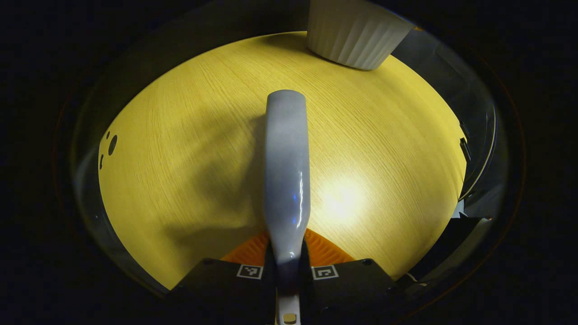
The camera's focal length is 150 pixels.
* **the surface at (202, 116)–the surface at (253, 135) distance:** 0.087 metres
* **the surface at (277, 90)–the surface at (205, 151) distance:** 0.135 metres
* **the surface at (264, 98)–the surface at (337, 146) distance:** 0.119 metres
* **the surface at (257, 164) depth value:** 0.156 metres
